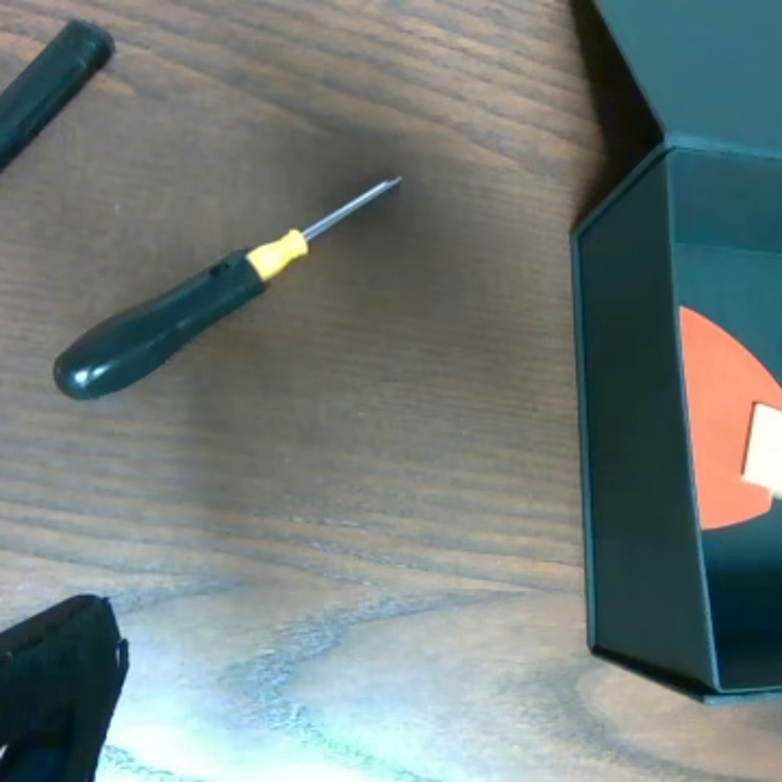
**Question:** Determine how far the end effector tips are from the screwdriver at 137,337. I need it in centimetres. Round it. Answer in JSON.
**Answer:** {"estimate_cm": 20}

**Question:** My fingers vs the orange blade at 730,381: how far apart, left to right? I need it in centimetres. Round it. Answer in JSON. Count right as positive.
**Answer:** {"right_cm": 12}

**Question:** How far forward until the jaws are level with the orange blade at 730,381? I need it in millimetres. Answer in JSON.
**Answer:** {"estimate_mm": 210}

